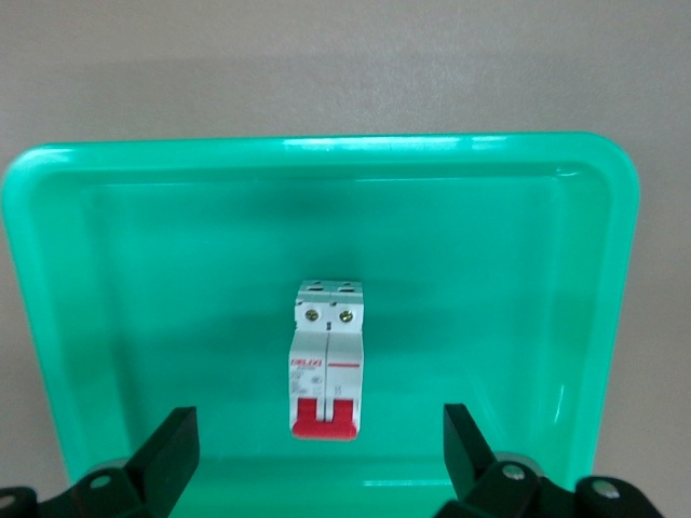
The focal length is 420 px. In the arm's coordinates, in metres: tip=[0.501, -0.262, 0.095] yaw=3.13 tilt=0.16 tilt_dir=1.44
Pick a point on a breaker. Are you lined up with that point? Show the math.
Breaker: pixel (325, 360)
Where the gripper would land: (325, 366)
Gap right in the picture ≈ 0.000 m
Gap up in the picture ≈ 0.003 m
Picture right, in the arm's axes = (cos(yaw), sin(yaw)) = (cos(3.13), sin(3.13)) = (-1.000, 0.012)
Picture up, in the arm's axes = (-sin(yaw), cos(yaw)) = (-0.012, -1.000)
Move = gap right × picture right + gap up × picture up = 0.000 × (-1.000, 0.012) + 0.003 × (-0.012, -1.000) = (0.000, -0.003) m
Goal = tip + move = (0.501, -0.262) + (0.000, -0.003) = (0.501, -0.265) m
Distance to move = √(0.000² + (-0.003)²) = 0.003 m
Lined up (within 0.02 m)? 0.003 < 0.02, so yes
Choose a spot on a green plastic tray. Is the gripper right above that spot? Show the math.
Green plastic tray: pixel (164, 254)
Where the gripper would land: (325, 366)
Gap right in the picture ≈ -0.100 m
Gap up in the picture ≈ 0.039 m
Picture right, in the arm's axes = (cos(yaw), sin(yaw)) = (cos(3.13), sin(3.13)) = (-1.000, 0.012)
Picture up, in the arm's axes = (-sin(yaw), cos(yaw)) = (-0.012, -1.000)
Move = gap right × picture right + gap up × picture up = -0.100 × (-1.000, 0.012) + 0.039 × (-0.012, -1.000) = (0.100, -0.040) m
Goal = tip + move = (0.501, -0.262) + (0.100, -0.040) = (0.601, -0.302) m
Distance to move = √(0.100² + (-0.040)²) = 0.108 m
Lined up (within 0.02 m)? 0.108 ≥ 0.02, so no
